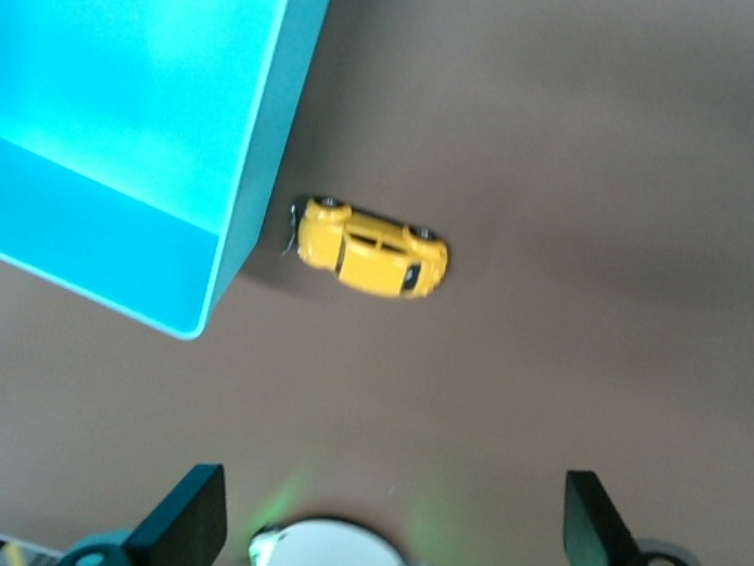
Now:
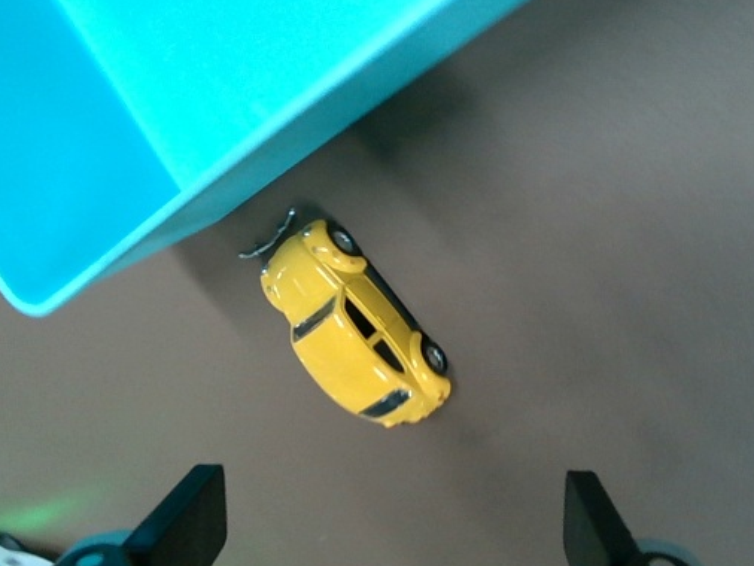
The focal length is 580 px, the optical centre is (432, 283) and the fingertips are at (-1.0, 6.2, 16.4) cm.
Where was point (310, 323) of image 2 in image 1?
[340, 261]
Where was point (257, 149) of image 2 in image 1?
[241, 183]
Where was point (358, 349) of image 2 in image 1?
[373, 256]
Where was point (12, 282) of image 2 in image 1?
[172, 325]
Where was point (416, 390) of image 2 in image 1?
[423, 260]
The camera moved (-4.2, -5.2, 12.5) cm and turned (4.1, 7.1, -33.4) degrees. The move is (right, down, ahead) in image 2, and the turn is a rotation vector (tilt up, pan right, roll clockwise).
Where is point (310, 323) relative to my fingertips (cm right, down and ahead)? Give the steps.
Match in image 1: (340, 261)
Lens distortion: small
Corrected for the turn = (340, 261) rotated by (-4.1, -7.1, 33.4) degrees = (285, 231)
Disparity in y = 231 - 323 = -92 px
Pixels from centre = 231 - 283 = -52 px
Depth = (focal length * move down - pixels from centre * move ahead) / disparity = (580 * (-5.2) - (-52) * 12.5) / (-92) = (-3016 - (-650)) / (-92) = -2366 / (-92) = 25.7 cm
Right of the camera = (x - centre x) * depth / focal length = (310 - 432) * 25.7 / 580 = -5.4 cm
Down from the camera = (y - centre y) * depth / focal length = (323 - 283) * 25.7 / 580 = 1.8 cm
Offset = (right, down, depth) - fingertips = (-5.4, 1.8, 25.7) - (-1.0, 6.2, 16.4) = (-4.4, -4.4, 9.3) cm
Between the fingers? no
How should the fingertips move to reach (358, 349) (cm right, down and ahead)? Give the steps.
Match in image 1: (373, 256)
Lens distortion: small
Corrected for the turn = (373, 256) rotated by (-4.1, -7.1, 33.4) degrees = (317, 246)
Disparity in y = 246 - 349 = -103 px
Pixels from centre = 246 - 283 = -37 px
Depth = (focal length * move down - pixels from centre * move ahead) / disparity = (580 * (-5.2) - (-37) * 12.5) / (-103) = (-3016 - (-462.5)) / (-103) = -2553.5 / (-103) = 24.8 cm
Right of the camera = (x - centre x) * depth / focal length = (358 - 432) * 24.8 / 580 = -3.2 cm
Down from the camera = (y - centre y) * depth / focal length = (349 - 283) * 24.8 / 580 = 2.8 cm
Offset = (right, down, depth) - fingertips = (-3.2, 2.8, 24.8) - (-1.0, 6.2, 16.4) = (-2.2, -3.4, 8.4) cm
Between the fingers? no
